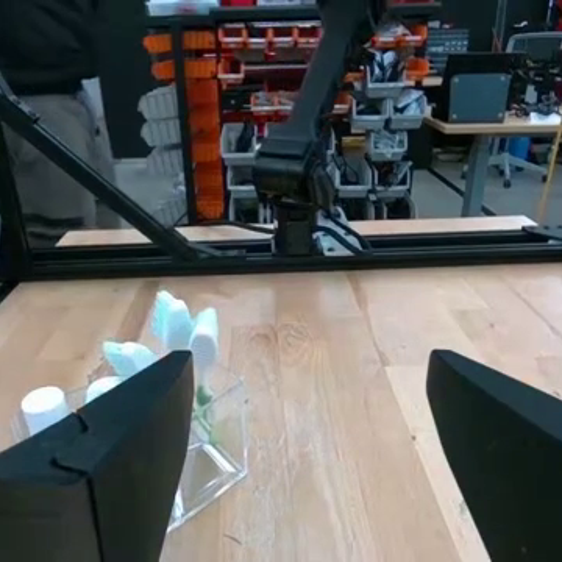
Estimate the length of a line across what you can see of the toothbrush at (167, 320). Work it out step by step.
True size ≈ 1.8 cm
Endpoints: (152, 320), (191, 320)
Size in pixels = 191 - 152 = 39 px
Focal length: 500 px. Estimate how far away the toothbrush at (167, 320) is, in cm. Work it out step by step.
Distance = focal length · true size / size in pixels = 500 · 1.8 / 39 = 23.1 cm
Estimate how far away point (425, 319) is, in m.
0.524
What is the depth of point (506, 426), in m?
0.075
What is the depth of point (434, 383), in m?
0.100
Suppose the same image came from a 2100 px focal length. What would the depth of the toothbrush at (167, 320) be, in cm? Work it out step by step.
Distance = focal length · true size / size in pixels = 2100 · 1.8 / 39 = 96.9 cm
